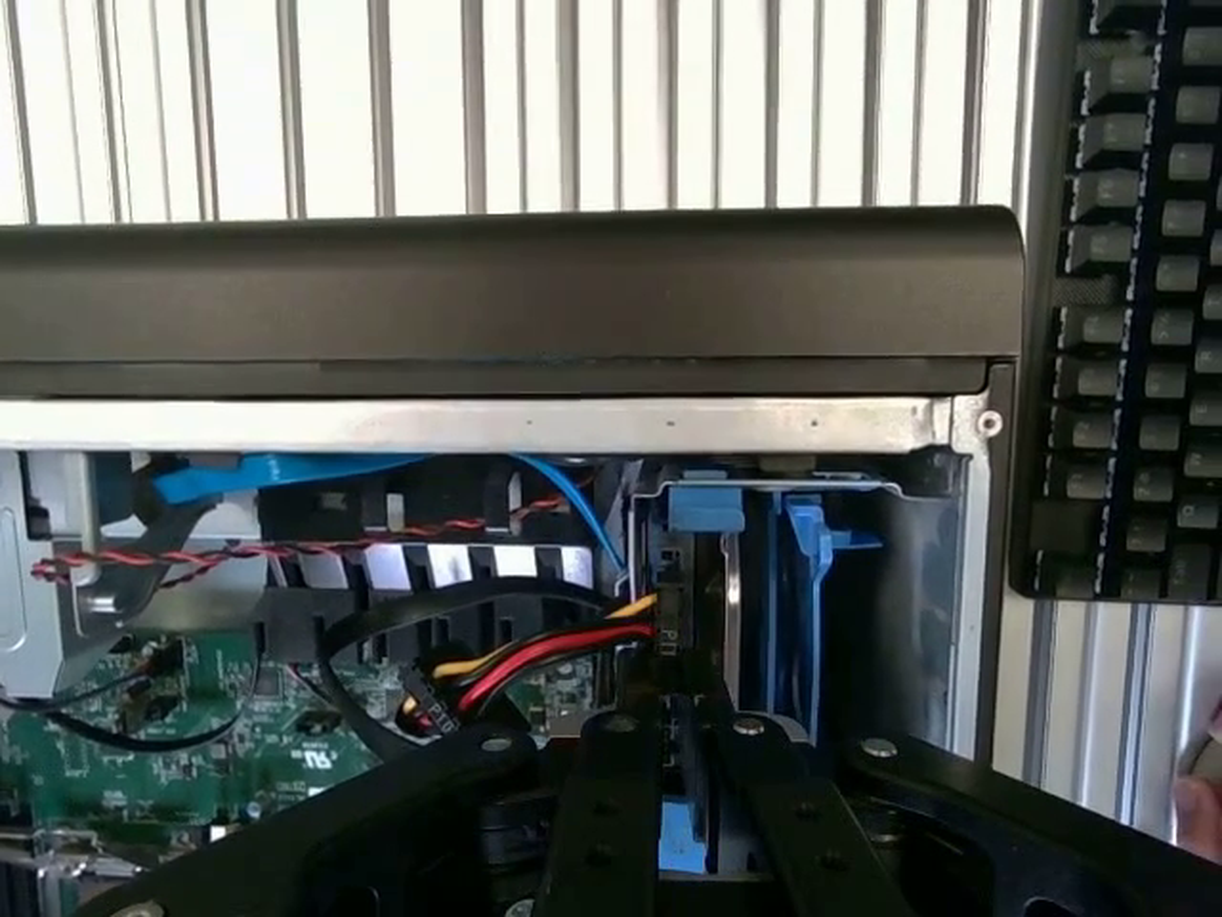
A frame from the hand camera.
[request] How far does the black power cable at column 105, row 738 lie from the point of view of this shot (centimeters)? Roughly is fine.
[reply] 32 cm.
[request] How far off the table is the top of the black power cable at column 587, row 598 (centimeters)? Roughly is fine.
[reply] 10 cm.
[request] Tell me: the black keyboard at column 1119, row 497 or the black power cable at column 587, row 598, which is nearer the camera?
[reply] The black power cable.
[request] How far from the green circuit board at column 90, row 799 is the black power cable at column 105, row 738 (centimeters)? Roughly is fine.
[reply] 5 cm.
